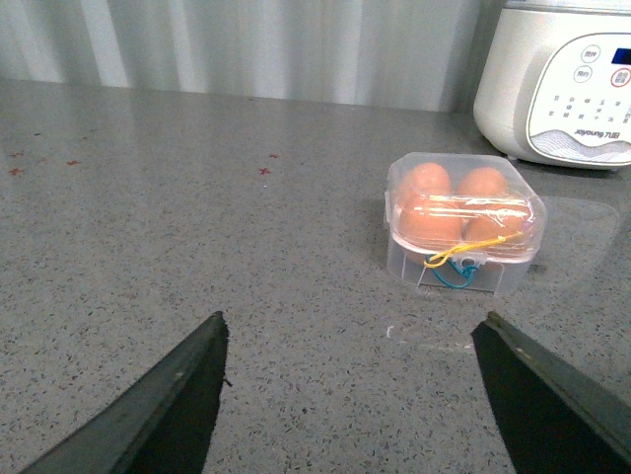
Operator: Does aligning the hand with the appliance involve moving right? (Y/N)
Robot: Y
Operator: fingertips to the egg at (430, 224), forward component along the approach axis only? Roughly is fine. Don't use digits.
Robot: fifteen centimetres
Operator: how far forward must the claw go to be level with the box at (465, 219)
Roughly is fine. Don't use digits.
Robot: fifteen centimetres
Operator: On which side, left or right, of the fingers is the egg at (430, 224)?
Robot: right
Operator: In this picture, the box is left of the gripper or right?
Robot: right
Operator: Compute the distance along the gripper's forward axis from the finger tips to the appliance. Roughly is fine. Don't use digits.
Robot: thirty-six centimetres
